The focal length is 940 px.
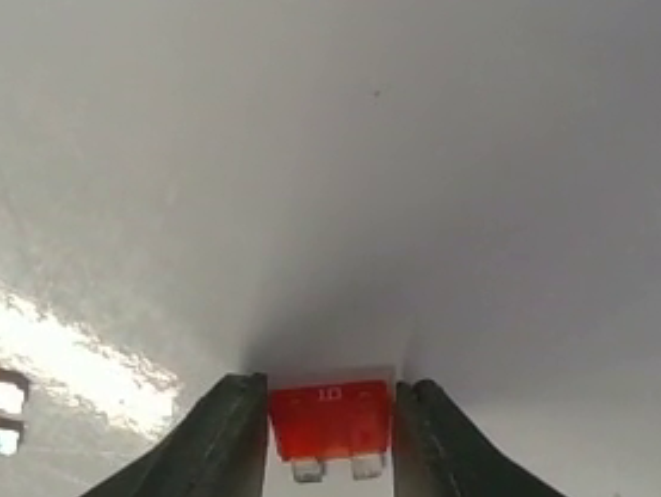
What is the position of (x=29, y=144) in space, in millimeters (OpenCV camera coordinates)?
(-42, -15, 133)

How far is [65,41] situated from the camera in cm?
12.6

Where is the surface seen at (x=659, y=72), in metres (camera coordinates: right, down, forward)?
(0.045, -0.024, 0.128)

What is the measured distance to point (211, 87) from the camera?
12.9cm

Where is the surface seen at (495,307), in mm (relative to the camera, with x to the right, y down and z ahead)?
(25, 9, 145)

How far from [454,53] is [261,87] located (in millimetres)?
27

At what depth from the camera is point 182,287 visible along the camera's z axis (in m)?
0.14

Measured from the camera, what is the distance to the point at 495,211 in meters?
0.14

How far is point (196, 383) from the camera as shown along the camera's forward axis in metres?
0.15

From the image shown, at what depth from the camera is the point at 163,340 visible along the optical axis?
0.15 meters

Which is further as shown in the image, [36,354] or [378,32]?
[36,354]

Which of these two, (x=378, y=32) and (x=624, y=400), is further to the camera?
(x=624, y=400)

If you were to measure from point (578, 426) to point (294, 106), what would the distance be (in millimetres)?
72

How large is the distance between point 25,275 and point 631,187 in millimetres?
91

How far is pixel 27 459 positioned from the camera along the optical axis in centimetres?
15.7

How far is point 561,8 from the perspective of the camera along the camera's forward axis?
0.409 feet

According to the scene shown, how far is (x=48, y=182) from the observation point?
0.14 m

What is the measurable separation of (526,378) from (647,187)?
3.6 centimetres

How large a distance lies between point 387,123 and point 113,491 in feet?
0.21

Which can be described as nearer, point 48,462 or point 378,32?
point 378,32
